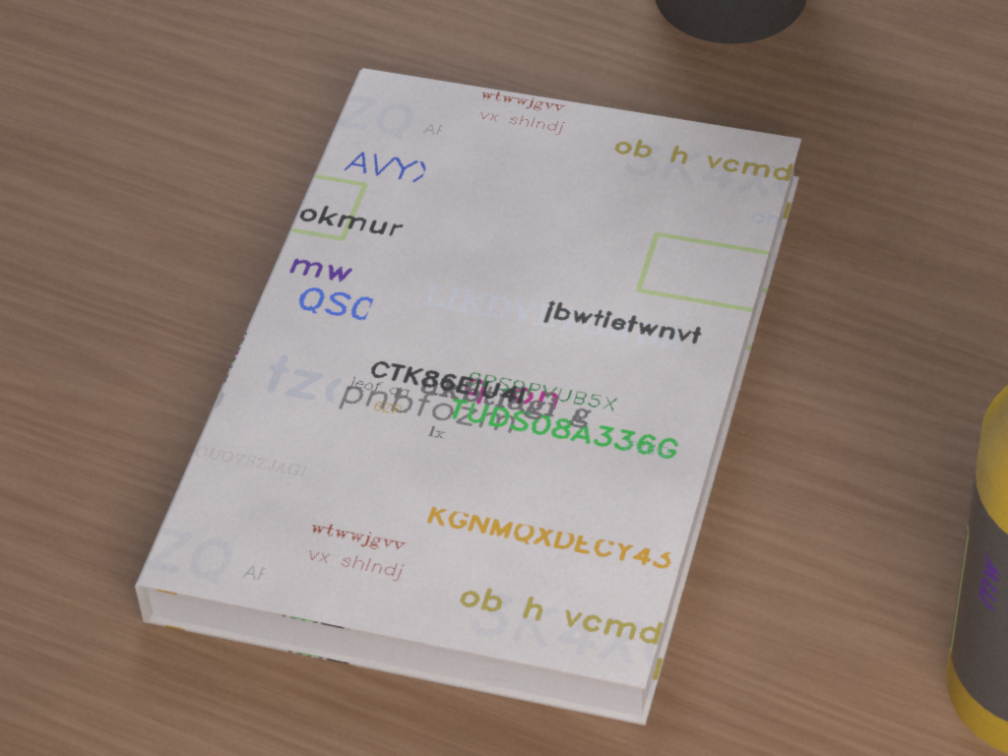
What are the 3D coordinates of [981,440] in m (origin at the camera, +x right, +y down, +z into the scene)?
(0.121, 0.016, 0.701)

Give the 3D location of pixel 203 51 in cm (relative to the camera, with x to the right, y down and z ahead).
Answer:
(-10.5, -11.4, 96.4)

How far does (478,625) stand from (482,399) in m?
0.083

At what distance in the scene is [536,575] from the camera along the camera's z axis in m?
0.790

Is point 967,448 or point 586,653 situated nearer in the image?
point 586,653

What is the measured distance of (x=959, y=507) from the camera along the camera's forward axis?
82.3cm

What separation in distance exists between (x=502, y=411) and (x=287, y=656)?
0.099m

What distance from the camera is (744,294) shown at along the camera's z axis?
2.807 feet

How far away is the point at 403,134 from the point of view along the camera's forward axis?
90.7cm

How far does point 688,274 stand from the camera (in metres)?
0.862

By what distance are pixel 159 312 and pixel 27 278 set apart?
48 millimetres

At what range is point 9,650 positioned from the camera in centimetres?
80.3

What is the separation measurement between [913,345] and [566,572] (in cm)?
14.8

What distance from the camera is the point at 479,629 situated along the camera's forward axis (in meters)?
0.778

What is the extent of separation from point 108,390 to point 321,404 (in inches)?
2.97

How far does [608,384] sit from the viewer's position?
83.4cm

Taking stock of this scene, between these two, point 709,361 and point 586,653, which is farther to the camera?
point 709,361

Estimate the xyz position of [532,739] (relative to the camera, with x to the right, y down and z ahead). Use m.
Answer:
(0.008, 0.101, 0.776)

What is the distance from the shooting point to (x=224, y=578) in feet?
2.602

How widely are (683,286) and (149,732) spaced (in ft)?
0.709
